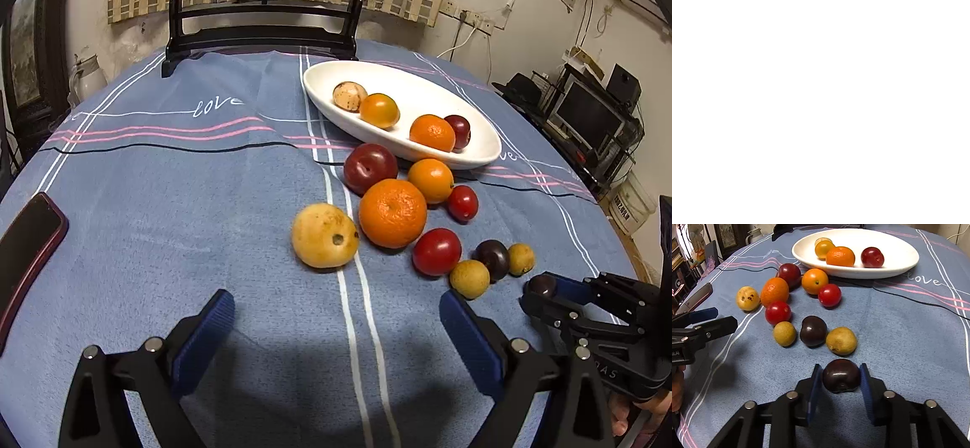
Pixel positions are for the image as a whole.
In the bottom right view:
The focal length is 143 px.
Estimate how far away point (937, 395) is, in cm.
10.4
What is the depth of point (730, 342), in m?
0.15
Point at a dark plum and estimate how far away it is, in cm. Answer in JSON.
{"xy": [841, 375], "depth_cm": 10.7}
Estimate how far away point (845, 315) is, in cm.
17.1
